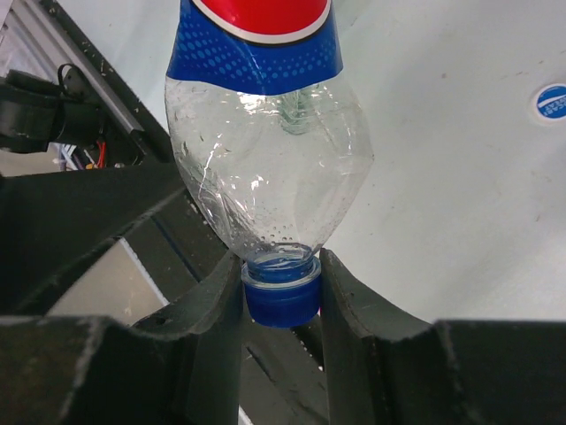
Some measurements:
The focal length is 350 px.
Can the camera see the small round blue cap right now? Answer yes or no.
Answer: yes
